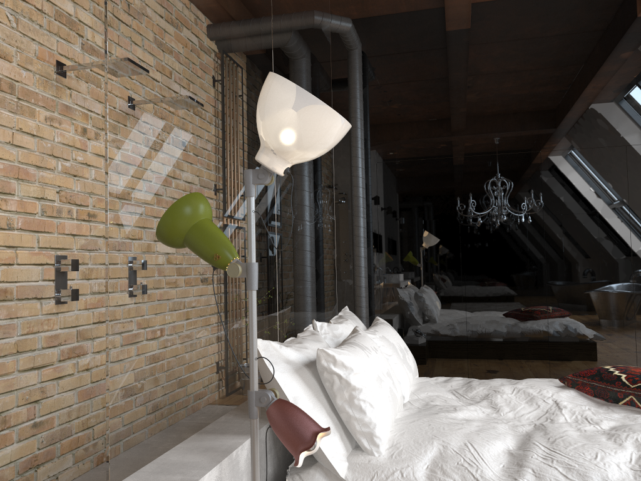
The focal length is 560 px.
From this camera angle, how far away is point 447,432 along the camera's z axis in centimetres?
206

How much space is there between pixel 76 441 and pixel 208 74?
2.02m

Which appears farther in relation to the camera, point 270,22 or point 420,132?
point 420,132

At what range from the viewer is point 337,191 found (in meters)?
5.15

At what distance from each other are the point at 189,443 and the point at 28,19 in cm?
215

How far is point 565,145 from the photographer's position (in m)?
4.69

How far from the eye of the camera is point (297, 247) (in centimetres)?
321

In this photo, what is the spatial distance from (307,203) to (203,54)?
1.50m

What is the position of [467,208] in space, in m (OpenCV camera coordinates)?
(1.28, -0.28, 4.86)

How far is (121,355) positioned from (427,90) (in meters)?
4.13

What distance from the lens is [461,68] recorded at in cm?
492

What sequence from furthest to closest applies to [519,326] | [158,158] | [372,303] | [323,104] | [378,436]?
[372,303], [519,326], [378,436], [158,158], [323,104]

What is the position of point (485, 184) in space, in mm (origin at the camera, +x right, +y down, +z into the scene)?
(1435, -487, 4830)

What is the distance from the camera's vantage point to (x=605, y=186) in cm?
460

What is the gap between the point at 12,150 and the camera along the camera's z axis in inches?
99.6

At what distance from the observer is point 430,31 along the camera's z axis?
500 cm

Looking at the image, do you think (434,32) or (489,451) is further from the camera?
(434,32)

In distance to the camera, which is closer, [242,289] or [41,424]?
[242,289]

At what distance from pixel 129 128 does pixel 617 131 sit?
169 inches

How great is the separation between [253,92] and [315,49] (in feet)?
4.54

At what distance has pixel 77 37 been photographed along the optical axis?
300 centimetres

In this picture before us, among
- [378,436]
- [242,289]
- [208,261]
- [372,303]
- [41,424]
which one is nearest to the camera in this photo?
[208,261]

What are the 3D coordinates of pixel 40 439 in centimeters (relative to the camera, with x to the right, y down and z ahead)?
(-133, 95, 264)
